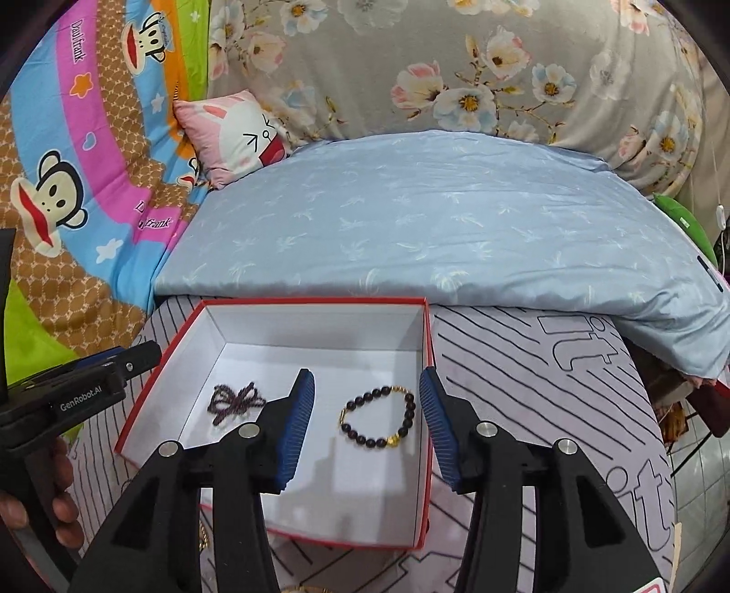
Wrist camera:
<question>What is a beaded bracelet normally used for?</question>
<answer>It is worn around the wrist as jewellery.</answer>
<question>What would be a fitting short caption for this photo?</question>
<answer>Gripper over an open box of jewellery</answer>
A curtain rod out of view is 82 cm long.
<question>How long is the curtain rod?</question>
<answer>82 cm</answer>
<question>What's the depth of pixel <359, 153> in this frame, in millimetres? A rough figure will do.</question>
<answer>772</answer>
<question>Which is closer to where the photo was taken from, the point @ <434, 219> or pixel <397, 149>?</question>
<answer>point @ <434, 219></answer>
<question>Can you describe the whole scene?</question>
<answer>A black gripper reaches towards an open white box with red edges, which holds a dark beaded bracelet and a dark bundled cord or strand. The box sits on a striped, patterned cloth, with pale blue bedding and floral fabric behind it. Colourful cartoon monkey fabric and a pink pillow with an animal face are at the left.</answer>
